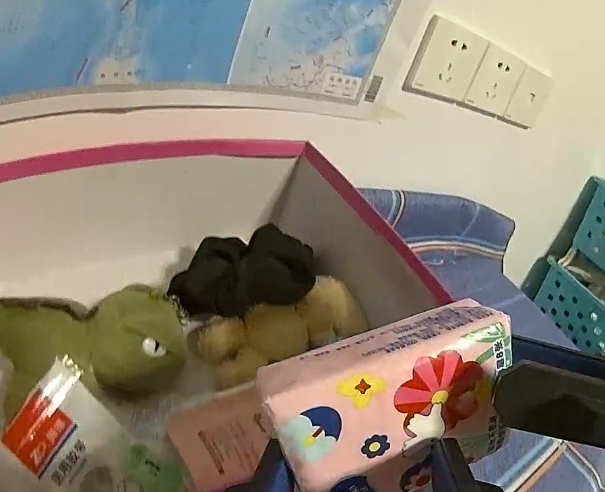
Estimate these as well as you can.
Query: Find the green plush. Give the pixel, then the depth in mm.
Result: [127, 341], 209 mm
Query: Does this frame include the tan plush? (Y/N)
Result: Y.
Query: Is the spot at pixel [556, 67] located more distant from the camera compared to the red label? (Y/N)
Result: Y.
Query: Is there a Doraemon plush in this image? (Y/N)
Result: N.
